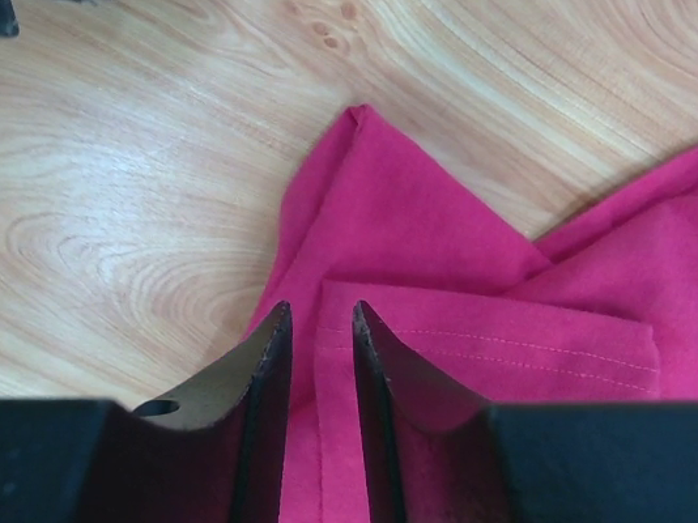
**Distance of the spot at x=430, y=378 from the lens? A rough figure will do. Don't use digits.**
Nine centimetres

**Please report the distance between the lens and the spot at x=484, y=190. A rough figure will do. Don't use digits.**
Eighteen centimetres

**Compute the depth of the spot at x=421, y=191 in camera coordinates. A rough figure will do. Don't use digits.**
Seventeen centimetres

**How far from the camera would you say the spot at x=668, y=38 is? A rough figure will do. Don't use digits.**
Eighteen centimetres

**How far is the spot at x=367, y=43 from me, looking through this camera? A rough figure will do. Don't use digits.**
Seventeen centimetres

**How far is the spot at x=340, y=102 from me, looking through this camera? A rough figure will do. Don't use digits.**
Seventeen centimetres

